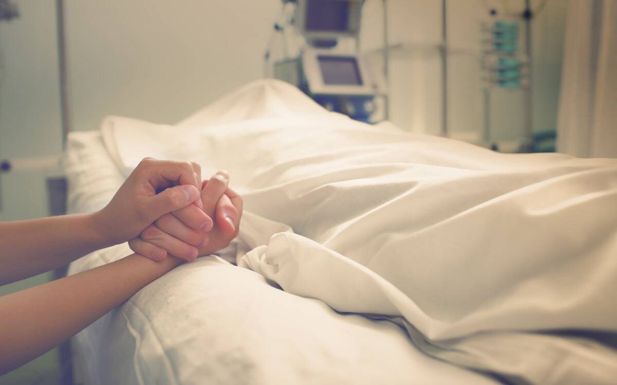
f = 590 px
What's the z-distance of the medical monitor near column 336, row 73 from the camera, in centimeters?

240.4 centimeters

